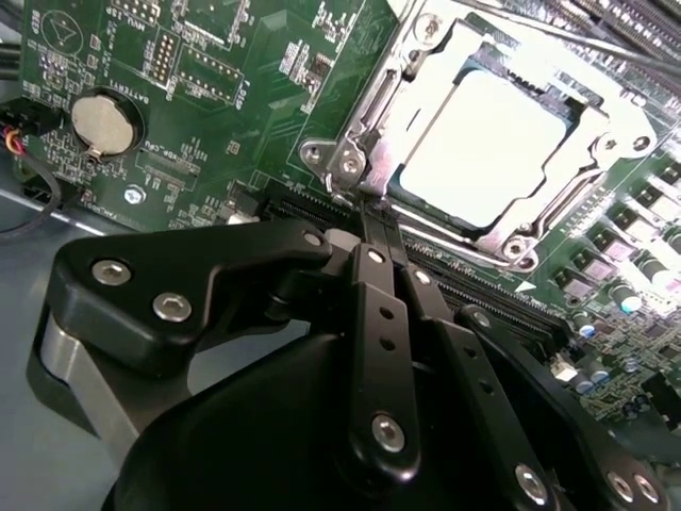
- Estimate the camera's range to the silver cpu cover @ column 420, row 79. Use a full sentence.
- From the lens, the silver cpu cover @ column 420, row 79 is about 125mm away.
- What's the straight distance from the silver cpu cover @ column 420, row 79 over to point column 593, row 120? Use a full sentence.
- Taking depth into account, the silver cpu cover @ column 420, row 79 and point column 593, row 120 are 56mm apart.
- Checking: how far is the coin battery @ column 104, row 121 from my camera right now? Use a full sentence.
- The photo places the coin battery @ column 104, row 121 at a depth of 137mm.
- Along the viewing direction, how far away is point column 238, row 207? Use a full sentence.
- The distance between the lens and point column 238, row 207 is 140mm.
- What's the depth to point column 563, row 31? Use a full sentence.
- From the lens, point column 563, row 31 is about 120mm away.
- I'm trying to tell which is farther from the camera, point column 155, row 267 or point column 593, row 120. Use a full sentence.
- Given point column 155, row 267 and point column 593, row 120, the farther one from the lens is point column 593, row 120.
